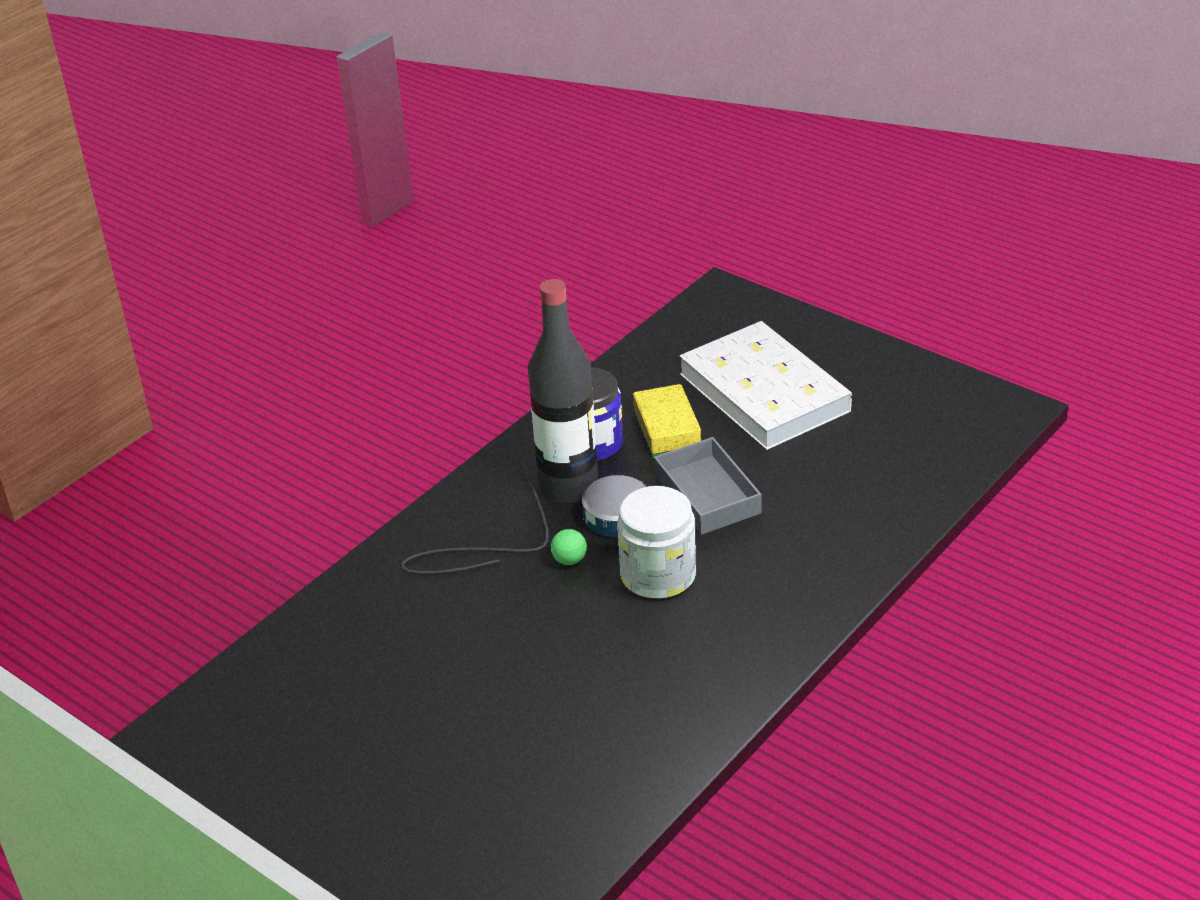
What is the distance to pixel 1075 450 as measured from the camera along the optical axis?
3796 millimetres

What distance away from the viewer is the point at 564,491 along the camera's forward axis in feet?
7.62

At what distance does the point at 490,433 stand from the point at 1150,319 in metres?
1.48

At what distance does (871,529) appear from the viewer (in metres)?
2.27

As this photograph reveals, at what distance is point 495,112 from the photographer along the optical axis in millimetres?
5005

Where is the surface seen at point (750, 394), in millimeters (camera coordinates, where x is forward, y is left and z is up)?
(2436, -196, 72)

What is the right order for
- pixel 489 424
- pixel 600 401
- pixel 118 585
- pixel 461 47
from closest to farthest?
pixel 600 401 < pixel 118 585 < pixel 489 424 < pixel 461 47

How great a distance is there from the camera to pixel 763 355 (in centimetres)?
250.1

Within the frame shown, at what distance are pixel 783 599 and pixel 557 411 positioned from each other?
13.81 inches

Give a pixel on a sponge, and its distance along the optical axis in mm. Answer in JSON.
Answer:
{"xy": [666, 419], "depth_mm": 2400}

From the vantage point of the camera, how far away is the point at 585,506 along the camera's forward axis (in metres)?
2.28

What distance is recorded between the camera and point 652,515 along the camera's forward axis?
2147 millimetres

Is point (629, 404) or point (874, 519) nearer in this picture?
point (874, 519)

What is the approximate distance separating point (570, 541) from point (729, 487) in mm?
238

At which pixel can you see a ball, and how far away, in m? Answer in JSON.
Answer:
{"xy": [568, 547], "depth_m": 2.218}

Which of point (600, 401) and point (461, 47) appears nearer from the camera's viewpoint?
point (600, 401)

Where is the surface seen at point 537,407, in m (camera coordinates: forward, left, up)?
(2.256, 0.076, 0.051)

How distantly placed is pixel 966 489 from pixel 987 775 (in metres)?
0.99

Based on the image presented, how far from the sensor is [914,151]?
473.9 cm
